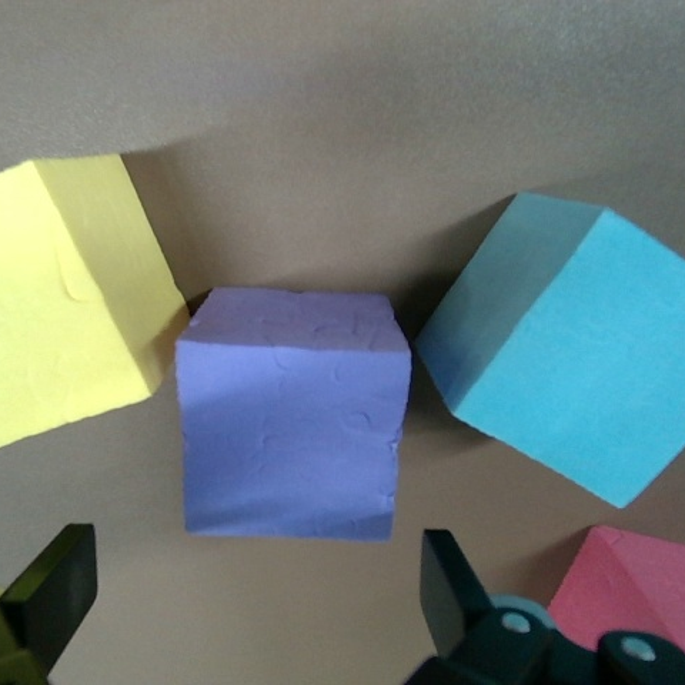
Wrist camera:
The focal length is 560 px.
Question: In the picture, would the purple block at (294, 381) be moved right or left to get to the pink block at (630, 581)?
Answer: right

Question: Which way, up or down in the image, would the purple block at (294, 381) have to slide to end up at the pink block at (630, 581)?
Answer: down

Question: Moving the gripper 1.9 cm ahead, are its fingertips left short of the pink block at (630, 581)?
Answer: yes

